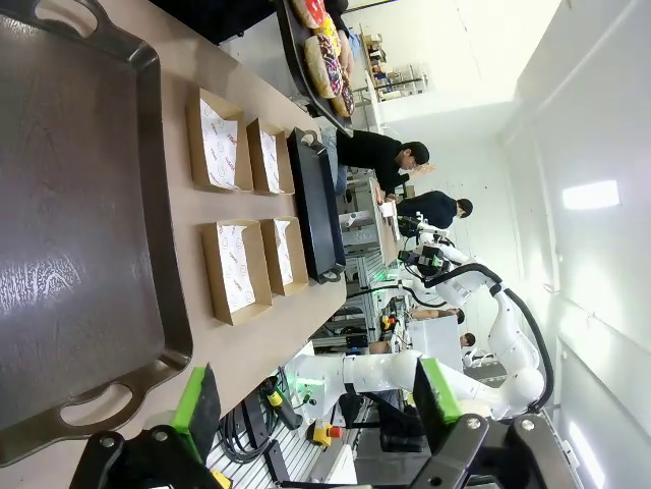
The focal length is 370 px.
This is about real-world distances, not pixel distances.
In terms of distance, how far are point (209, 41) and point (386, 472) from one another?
14.778ft

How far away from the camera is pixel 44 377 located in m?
0.23

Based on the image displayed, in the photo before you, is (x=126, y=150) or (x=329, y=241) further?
(x=329, y=241)

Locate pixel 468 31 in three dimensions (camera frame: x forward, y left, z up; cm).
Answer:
(412.9, -195.2, 295.4)

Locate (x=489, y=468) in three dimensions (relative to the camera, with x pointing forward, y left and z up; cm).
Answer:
(9.3, -5.2, -6.9)

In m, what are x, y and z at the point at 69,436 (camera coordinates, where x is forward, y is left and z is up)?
(0.212, 0.200, -0.147)

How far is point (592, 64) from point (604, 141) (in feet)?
1.82

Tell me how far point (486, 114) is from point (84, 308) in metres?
4.80

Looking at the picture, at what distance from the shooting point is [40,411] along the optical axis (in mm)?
212

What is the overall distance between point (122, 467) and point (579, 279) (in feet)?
11.93

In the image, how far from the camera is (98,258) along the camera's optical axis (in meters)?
0.31

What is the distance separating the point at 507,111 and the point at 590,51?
229.4cm

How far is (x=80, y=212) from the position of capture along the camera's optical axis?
292 mm

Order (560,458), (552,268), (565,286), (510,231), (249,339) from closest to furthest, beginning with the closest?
(560,458), (249,339), (565,286), (552,268), (510,231)

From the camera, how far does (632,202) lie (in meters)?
1.79

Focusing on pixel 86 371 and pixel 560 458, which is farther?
pixel 86 371

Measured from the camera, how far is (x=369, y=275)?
8.918ft

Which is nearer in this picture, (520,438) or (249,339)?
(520,438)

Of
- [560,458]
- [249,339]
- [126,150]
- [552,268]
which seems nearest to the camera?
[560,458]

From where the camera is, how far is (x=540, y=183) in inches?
140.25

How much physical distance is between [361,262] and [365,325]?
0.46m

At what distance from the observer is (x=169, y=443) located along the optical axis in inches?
3.67

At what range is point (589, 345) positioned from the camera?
259.5 centimetres
